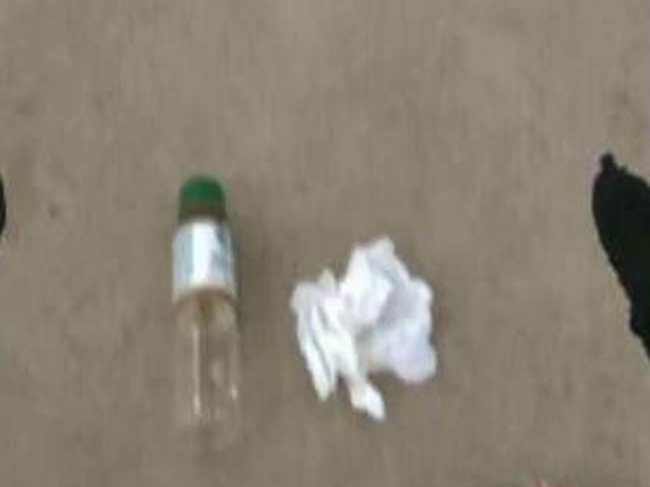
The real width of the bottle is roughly 5.0 centimetres.
